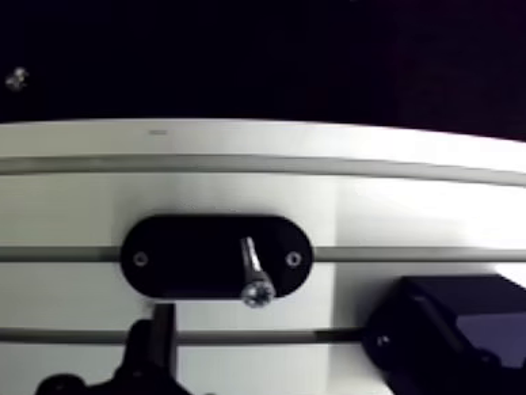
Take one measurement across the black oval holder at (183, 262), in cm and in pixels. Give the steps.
Real span ~ 10.4 cm
Edges: (119, 257), (312, 257)
Span in pixels = 312 - 119 = 193 px
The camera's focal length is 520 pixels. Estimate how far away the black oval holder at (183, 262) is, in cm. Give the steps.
Depth = focal length * real span / span in pixels = 520 * 10.4 / 193 = 28.0 cm
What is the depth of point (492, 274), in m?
0.294
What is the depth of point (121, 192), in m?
0.278
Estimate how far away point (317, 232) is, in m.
0.288
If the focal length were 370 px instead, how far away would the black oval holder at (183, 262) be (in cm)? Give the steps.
Depth = focal length * real span / span in pixels = 370 * 10.4 / 193 = 19.9 cm
